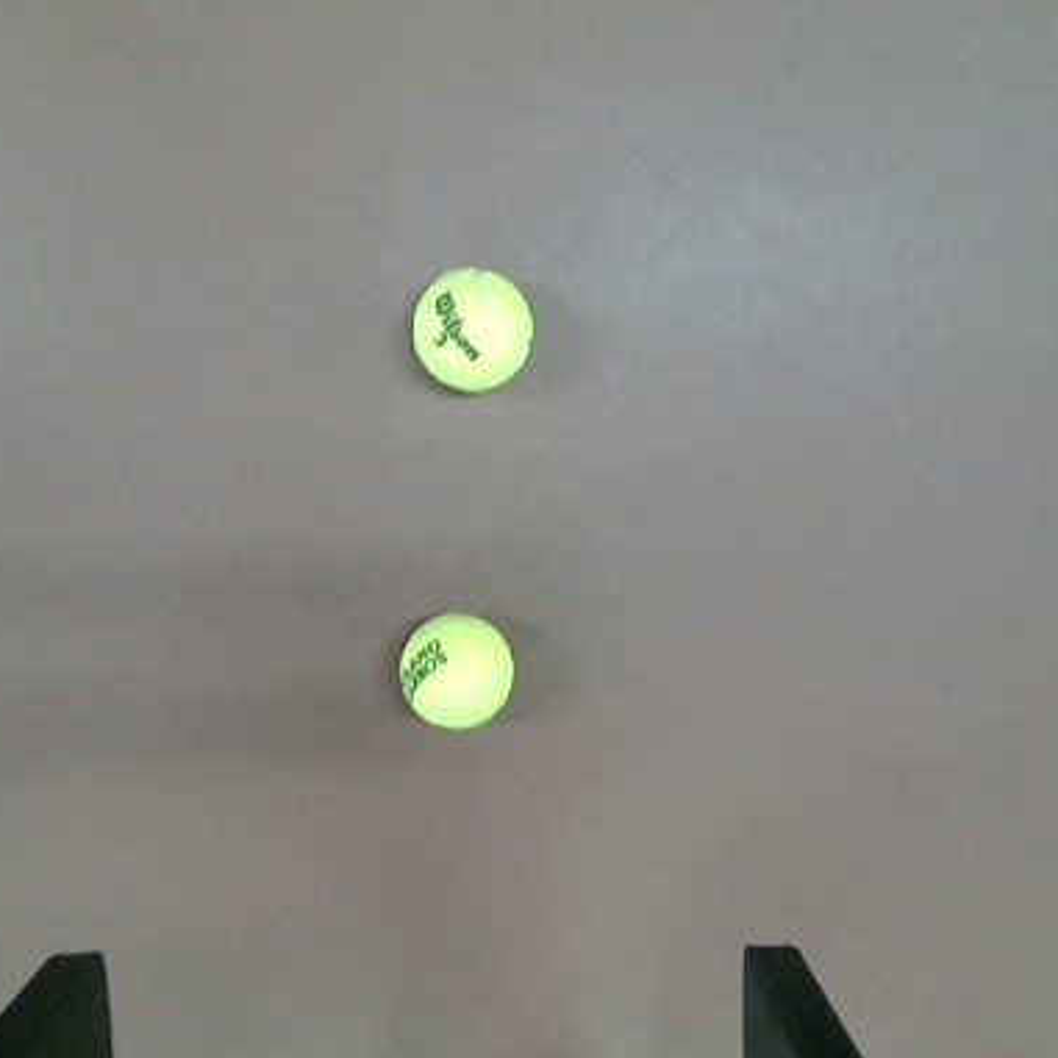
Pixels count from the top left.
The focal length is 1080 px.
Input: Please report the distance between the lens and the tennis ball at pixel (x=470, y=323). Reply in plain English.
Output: In camera coordinates, the tennis ball at pixel (x=470, y=323) has a depth of 58.2 cm.
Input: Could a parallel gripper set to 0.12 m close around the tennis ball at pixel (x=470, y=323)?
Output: Yes
